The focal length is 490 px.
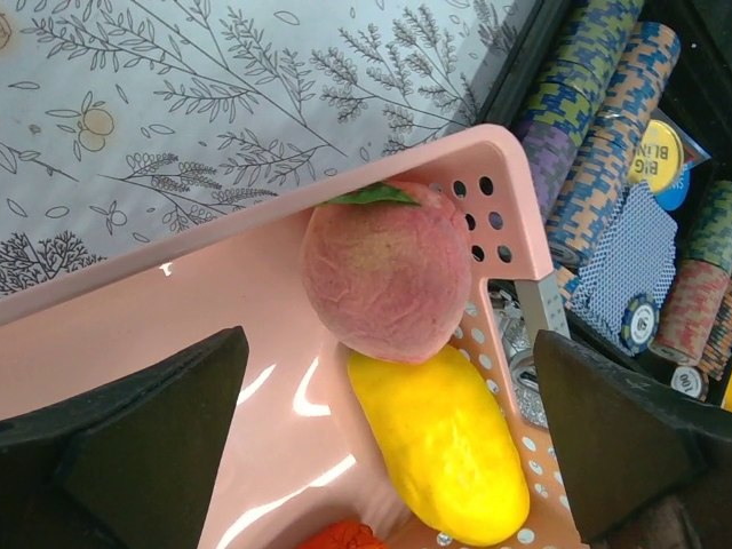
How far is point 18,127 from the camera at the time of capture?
0.594 ft

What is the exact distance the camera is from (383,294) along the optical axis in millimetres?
169

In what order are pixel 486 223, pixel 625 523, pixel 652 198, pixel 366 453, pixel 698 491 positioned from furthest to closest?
pixel 652 198 → pixel 366 453 → pixel 486 223 → pixel 625 523 → pixel 698 491

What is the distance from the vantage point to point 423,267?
6.61 inches

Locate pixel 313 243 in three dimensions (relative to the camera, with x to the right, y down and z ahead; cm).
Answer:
(-1.8, -1.1, 18.0)

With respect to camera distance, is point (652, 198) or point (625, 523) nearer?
point (625, 523)

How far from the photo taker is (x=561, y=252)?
0.866ft

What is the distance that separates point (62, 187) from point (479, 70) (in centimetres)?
21.4

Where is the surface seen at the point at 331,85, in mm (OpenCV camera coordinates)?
(-16, -89, 234)

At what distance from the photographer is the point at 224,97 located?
0.697 feet

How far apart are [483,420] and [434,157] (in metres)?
0.123

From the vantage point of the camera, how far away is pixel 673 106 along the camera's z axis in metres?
0.325

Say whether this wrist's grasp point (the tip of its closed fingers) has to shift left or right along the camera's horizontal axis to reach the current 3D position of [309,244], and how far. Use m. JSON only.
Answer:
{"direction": "left", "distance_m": 0.027}

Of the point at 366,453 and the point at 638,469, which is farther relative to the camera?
the point at 366,453

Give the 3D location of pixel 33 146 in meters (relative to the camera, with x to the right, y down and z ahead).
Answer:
(-0.119, -0.046, 0.183)

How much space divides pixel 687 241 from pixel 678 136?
7.6cm

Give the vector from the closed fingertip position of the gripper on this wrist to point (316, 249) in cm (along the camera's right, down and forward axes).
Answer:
(-2.4, -2.9, 3.0)

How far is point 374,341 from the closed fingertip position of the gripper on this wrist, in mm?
32

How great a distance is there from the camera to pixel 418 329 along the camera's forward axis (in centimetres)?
17.6

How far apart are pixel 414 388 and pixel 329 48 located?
16.2 centimetres

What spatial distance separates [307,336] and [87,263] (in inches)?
3.78

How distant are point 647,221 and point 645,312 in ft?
0.201

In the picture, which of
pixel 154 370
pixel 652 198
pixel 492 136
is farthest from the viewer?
pixel 652 198

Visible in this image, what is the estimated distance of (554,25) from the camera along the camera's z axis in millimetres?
257

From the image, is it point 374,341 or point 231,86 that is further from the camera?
point 231,86

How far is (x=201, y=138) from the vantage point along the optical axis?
0.209 meters

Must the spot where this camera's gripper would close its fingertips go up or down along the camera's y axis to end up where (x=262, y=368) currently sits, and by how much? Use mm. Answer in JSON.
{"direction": "down", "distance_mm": 23}
